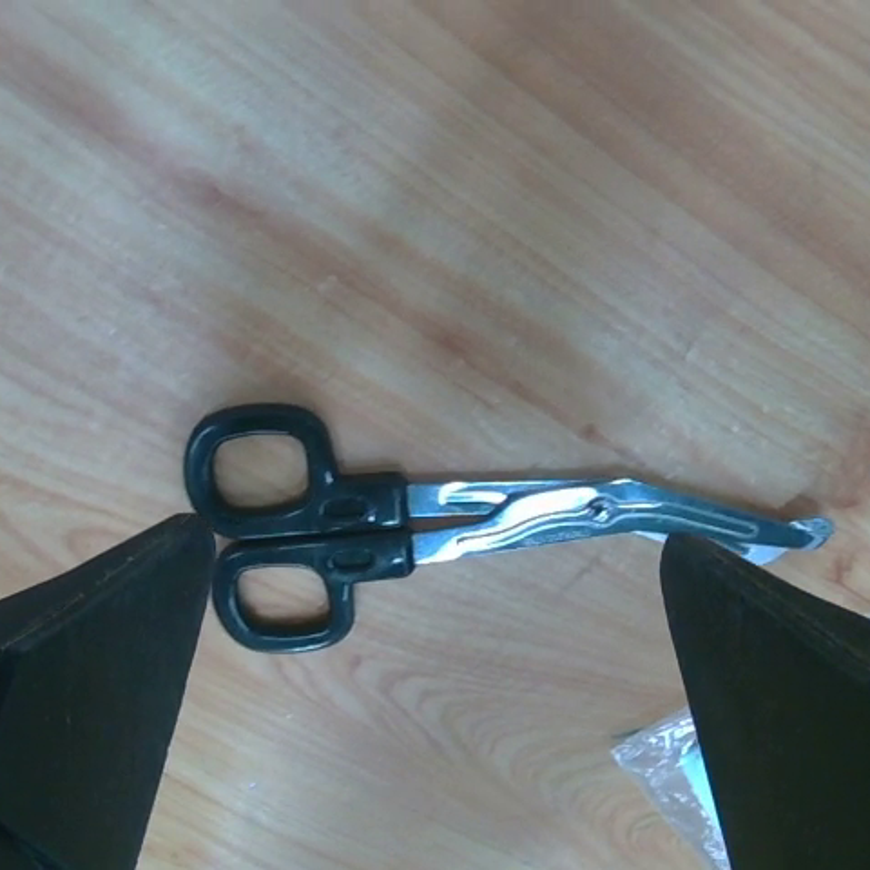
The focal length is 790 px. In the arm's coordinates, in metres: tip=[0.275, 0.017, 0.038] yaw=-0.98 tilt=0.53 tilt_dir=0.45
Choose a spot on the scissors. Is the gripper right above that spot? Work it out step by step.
Scissors: at (339, 533)
Where the gripper would land: (425, 483)
Gap right in the picture ≈ -0.020 m
Gap up in the picture ≈ -0.012 m
Picture right, in the arm's axes = (cos(yaw), sin(yaw)) = (cos(-0.98), sin(-0.98)) = (0.557, -0.830)
Picture up, in the arm's axes = (-sin(yaw), cos(yaw)) = (0.830, 0.557)
Move = gap right · picture right + gap up · picture up = -0.020 · (0.557, -0.830) + (-0.012) · (0.830, 0.557) = (-0.021, 0.010) m
Goal = tip + move = (0.275, 0.017) + (-0.021, 0.010) = (0.254, 0.027) m
Distance to move = √((-0.021)² + 0.010²) = 0.023 m
Lined up (within 0.02 m)? 0.023 ≥ 0.02, so no
